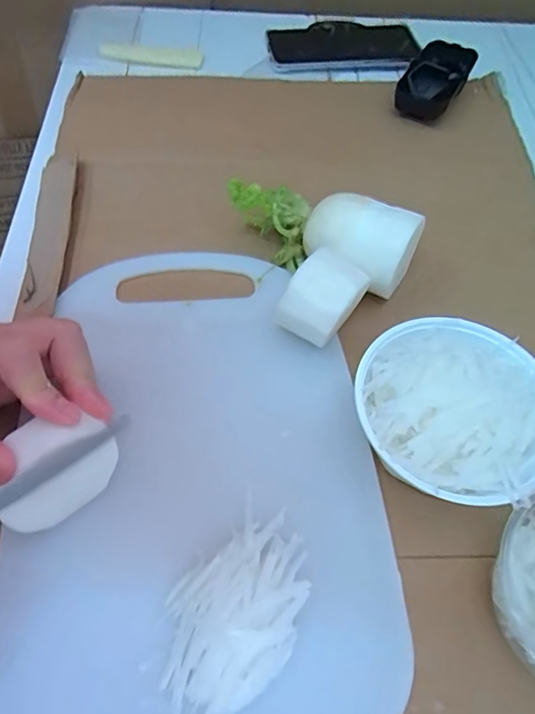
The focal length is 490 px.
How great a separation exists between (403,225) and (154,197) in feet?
0.662

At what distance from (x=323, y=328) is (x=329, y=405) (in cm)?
5.1

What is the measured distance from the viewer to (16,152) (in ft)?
2.153

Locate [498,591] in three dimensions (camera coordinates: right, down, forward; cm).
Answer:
(11.4, 11.7, 24.5)

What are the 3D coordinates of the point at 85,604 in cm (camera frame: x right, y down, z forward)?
(-9.5, 12.9, 24.2)

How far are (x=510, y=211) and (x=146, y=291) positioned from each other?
1.010 ft

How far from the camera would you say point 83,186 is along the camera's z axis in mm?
399

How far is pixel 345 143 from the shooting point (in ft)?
1.571

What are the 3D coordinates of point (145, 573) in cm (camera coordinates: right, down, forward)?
(-6.6, 11.6, 25.1)

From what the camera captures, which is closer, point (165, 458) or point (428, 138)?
point (165, 458)

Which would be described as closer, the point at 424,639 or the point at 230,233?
the point at 424,639

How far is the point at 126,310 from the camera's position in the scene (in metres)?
0.343

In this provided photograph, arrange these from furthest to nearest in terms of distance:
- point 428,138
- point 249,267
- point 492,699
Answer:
1. point 428,138
2. point 249,267
3. point 492,699

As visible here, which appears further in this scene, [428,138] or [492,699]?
[428,138]

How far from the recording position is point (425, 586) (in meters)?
0.265

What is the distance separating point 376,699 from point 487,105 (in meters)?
0.545

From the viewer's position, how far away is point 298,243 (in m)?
0.378

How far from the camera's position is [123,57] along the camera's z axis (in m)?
0.526

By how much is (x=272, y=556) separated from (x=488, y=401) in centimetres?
14.1

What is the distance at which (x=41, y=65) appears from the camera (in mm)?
615

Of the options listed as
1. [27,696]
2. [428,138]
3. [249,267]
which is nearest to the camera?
[27,696]

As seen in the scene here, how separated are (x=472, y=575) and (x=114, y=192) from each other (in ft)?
1.222

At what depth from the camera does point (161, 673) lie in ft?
0.736
